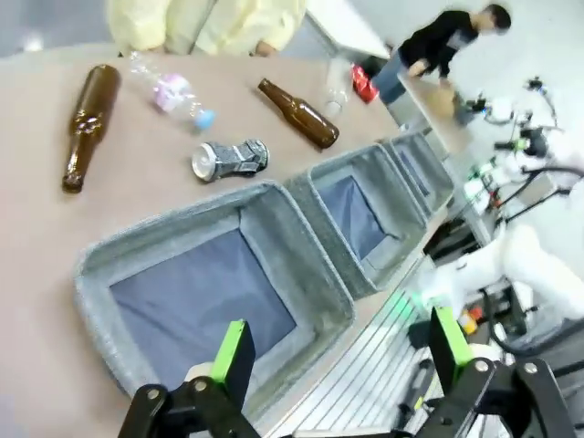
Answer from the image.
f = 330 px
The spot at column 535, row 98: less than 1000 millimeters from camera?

No

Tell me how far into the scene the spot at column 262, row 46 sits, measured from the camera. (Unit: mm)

Approx. 759 millimeters

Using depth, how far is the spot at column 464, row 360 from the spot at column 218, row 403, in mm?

Approx. 80 millimeters

